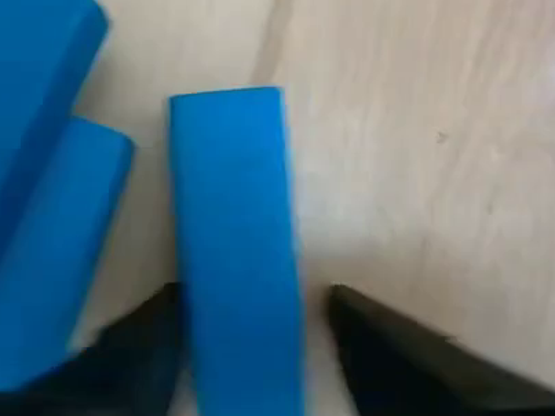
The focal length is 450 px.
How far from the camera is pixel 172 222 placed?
0.300ft

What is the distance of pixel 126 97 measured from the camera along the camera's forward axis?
0.09 meters

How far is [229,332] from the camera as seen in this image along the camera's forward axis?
8.5 cm

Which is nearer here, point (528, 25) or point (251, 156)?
point (251, 156)

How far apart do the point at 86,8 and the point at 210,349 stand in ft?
0.21

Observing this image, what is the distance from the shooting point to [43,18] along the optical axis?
0.07 m

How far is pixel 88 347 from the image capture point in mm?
66

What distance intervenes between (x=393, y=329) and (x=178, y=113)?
0.05 metres

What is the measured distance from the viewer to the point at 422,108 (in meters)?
0.10

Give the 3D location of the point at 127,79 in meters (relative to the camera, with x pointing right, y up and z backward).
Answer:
(-0.030, 0.026, -0.087)

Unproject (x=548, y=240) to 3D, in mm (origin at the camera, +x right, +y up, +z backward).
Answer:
(59, -7, -106)

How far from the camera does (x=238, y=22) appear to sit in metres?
0.09

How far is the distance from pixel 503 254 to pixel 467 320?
0.054 feet

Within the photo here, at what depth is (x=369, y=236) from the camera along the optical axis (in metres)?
0.10

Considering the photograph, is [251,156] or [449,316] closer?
[251,156]

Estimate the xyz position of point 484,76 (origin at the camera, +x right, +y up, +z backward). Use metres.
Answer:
(0.043, 0.028, -0.100)

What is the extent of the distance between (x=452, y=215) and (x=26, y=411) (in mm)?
91

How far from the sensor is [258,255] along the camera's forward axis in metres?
0.09

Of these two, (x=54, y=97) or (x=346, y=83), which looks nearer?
(x=54, y=97)

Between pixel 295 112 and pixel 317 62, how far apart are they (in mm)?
11
